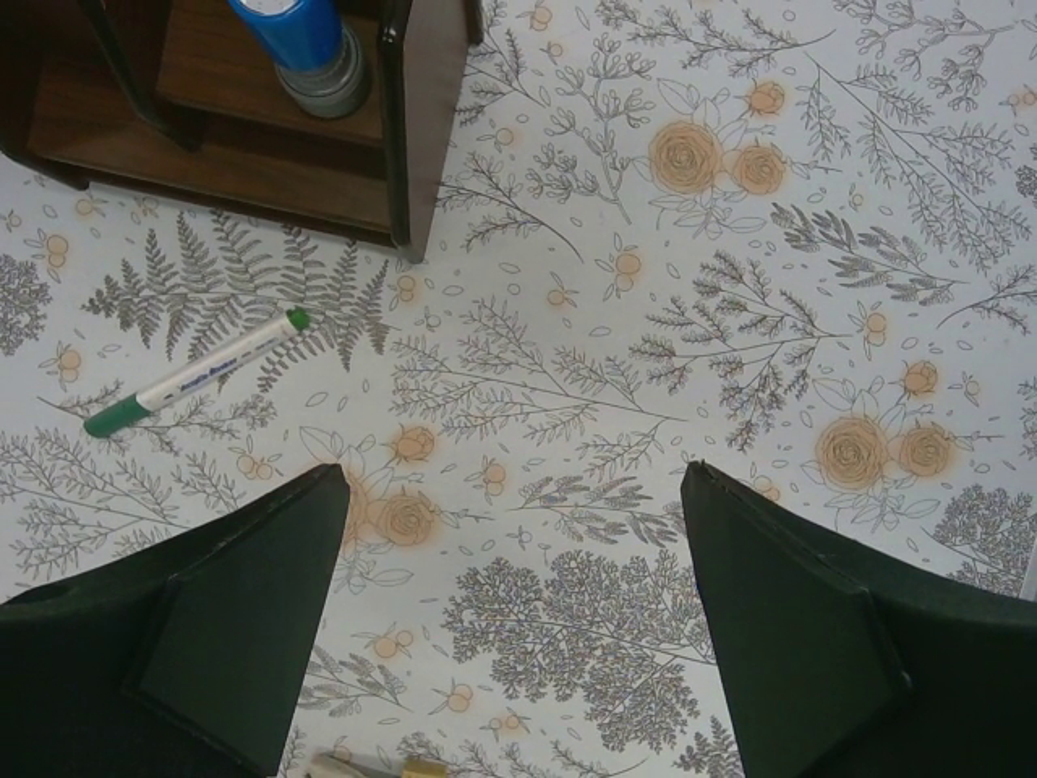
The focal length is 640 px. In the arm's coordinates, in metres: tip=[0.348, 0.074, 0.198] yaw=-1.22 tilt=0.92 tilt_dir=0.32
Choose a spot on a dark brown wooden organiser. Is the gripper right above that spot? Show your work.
Dark brown wooden organiser: pixel (153, 96)
Spot straight below the gripper: (505, 450)
Offset right in the image ≈ -0.137 m
Offset up in the image ≈ 0.141 m
Image right, in the arm's axes = (cos(yaw), sin(yaw)) = (cos(-1.22), sin(-1.22)) = (0.344, -0.939)
Image up, in the arm's axes = (-sin(yaw), cos(yaw)) = (0.939, 0.344)
Move = offset right × image right + offset up × image up = -0.137 × (0.344, -0.939) + 0.141 × (0.939, 0.344) = (0.085, 0.177) m
New position = tip + move = (0.348, 0.074) + (0.085, 0.177) = (0.433, 0.251) m
Length of the move = √(0.085² + 0.177²) = 0.196 m
Lined up (within 0.02 m)? 0.196 ≥ 0.02, so no
